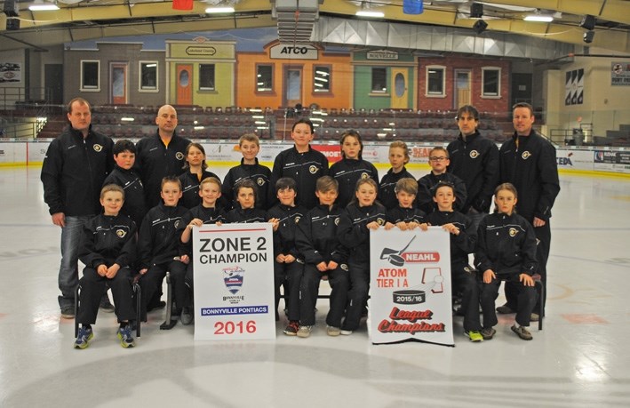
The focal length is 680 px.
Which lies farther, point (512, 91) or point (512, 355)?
point (512, 91)

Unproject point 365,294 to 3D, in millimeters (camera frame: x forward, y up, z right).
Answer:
(5188, -689, 385)

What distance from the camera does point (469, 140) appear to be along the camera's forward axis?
19.5ft

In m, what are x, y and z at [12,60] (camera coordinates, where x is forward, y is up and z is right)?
(31.38, 6.58, -13.89)

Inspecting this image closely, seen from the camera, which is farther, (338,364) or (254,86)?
(254,86)

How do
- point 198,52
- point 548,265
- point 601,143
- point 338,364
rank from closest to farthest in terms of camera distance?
1. point 338,364
2. point 548,265
3. point 601,143
4. point 198,52

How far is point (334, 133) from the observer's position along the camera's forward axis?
25.5 meters

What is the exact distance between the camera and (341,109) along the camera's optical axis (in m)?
28.7

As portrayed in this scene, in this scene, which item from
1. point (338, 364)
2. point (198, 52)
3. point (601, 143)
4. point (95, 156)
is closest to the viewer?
point (338, 364)

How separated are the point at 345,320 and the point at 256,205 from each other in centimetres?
118

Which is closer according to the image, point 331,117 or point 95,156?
point 95,156

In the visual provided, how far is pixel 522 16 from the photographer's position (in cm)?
2562

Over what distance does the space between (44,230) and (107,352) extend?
6.17 m

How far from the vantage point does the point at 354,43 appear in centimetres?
2981

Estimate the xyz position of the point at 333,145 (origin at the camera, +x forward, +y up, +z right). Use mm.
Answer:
(25109, 2158, 687)

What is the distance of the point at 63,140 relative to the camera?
5.67 m

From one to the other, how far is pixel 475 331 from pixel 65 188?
350 centimetres

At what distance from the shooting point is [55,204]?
559cm

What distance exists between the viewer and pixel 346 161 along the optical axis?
581 cm

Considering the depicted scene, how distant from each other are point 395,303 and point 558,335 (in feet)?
4.25

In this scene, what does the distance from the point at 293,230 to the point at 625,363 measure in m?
2.55

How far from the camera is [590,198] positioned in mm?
16125

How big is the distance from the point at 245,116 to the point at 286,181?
22.8 m
